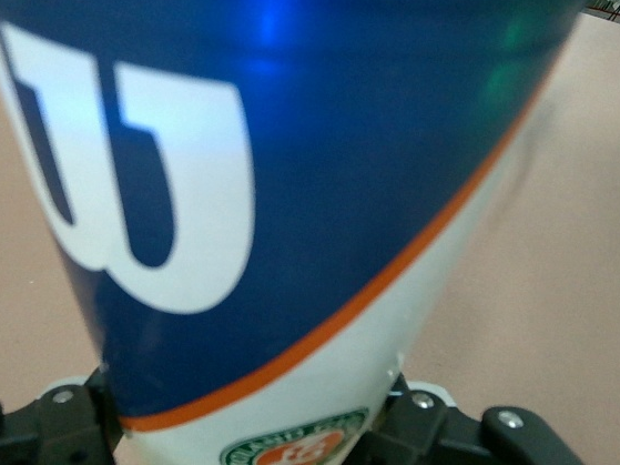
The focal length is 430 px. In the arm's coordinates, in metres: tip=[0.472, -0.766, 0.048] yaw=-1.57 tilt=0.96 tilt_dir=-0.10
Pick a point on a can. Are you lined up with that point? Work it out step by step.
Can: pixel (257, 153)
Where the gripper would land if lowered straight down: (245, 421)
Error right in the image ≈ -0.010 m (measured in the arm's xy plane; from this camera angle, the point appears right of the landing spot)
Error up in the image ≈ -0.038 m (measured in the arm's xy plane; from this camera angle, the point appears above the landing spot)
Image right, in the arm's axes = (cos(yaw), sin(yaw)) = (cos(-1.57), sin(-1.57)) = (0.001, -1.000)
Image up, in the arm's axes = (-sin(yaw), cos(yaw)) = (1.000, 0.001)
Move = error right × image right + error up × image up = -0.010 × (0.001, -1.000) + (-0.038) × (1.000, 0.001) = (-0.038, 0.010) m
Goal = tip + move = (0.472, -0.766) + (-0.038, 0.010) = (0.434, -0.756) m
Distance to move = √((-0.038)² + 0.010²) = 0.039 m
Lined up (within 0.02 m)? 0.039 ≥ 0.02, so no
